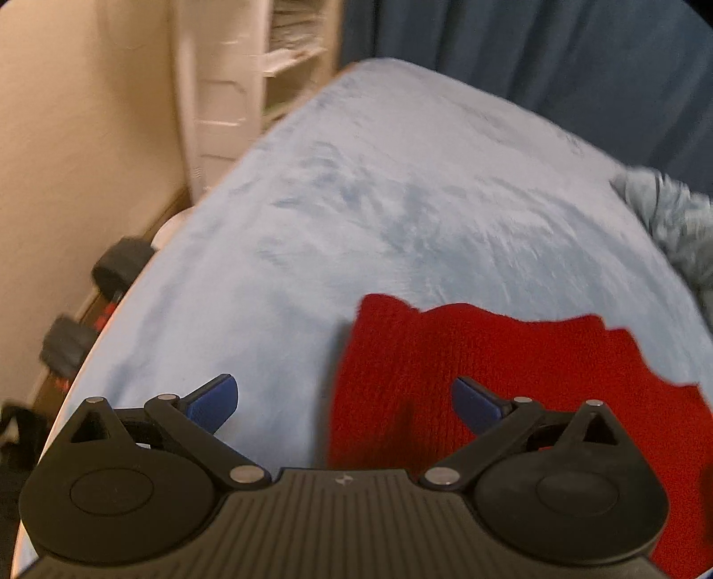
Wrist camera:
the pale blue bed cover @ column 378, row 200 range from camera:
0.37 m
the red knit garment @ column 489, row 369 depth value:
0.22 m
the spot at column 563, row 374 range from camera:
0.24 m
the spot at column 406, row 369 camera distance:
0.21 m
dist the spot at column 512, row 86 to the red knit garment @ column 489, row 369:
1.12 m
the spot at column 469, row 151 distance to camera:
0.54 m
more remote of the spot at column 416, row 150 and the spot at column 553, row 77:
The spot at column 553, row 77
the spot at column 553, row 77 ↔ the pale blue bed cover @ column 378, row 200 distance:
1.01 m
